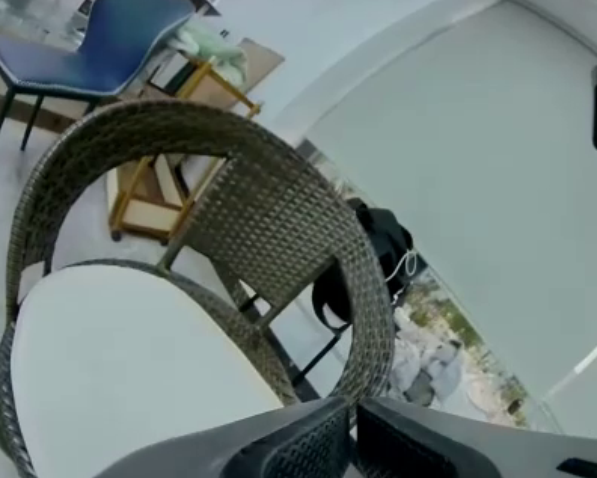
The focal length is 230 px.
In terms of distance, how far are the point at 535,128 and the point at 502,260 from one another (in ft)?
2.15

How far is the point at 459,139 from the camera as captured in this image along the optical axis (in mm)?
838

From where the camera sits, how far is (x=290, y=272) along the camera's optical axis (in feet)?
1.52

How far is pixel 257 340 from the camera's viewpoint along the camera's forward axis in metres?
0.44

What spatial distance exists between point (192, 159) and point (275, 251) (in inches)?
48.22

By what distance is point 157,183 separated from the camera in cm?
120.5

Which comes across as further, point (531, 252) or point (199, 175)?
point (199, 175)

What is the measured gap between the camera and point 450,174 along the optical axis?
835mm

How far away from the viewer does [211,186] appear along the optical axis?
0.41 m

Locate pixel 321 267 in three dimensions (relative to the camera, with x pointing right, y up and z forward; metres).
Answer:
(0.046, -0.057, 0.459)

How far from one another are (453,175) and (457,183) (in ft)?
0.13

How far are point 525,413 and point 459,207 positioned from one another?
934mm

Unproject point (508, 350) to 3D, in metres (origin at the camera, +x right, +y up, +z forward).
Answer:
(0.823, -0.416, 0.585)

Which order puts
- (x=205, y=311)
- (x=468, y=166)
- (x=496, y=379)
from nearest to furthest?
(x=205, y=311) < (x=496, y=379) < (x=468, y=166)

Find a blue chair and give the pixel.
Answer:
[104,44]

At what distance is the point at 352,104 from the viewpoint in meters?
1.13

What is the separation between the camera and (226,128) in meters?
0.38

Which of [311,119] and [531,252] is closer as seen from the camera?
[531,252]

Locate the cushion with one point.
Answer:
(116, 353)
